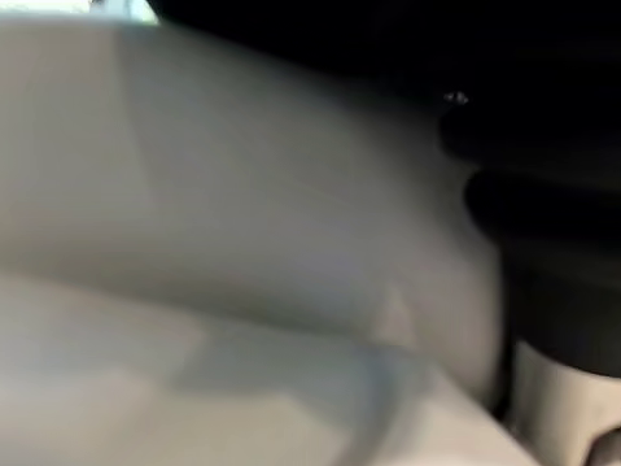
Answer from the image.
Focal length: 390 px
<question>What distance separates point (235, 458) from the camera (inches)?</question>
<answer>~2.8 in</answer>
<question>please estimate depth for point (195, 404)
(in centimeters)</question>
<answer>~7.8 cm</answer>
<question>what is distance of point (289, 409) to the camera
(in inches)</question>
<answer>~3.1 in</answer>
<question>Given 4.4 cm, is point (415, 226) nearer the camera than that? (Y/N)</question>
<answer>N</answer>
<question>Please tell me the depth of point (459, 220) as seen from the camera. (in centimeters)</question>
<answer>~8.8 cm</answer>
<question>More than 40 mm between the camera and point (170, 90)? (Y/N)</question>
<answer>Y</answer>
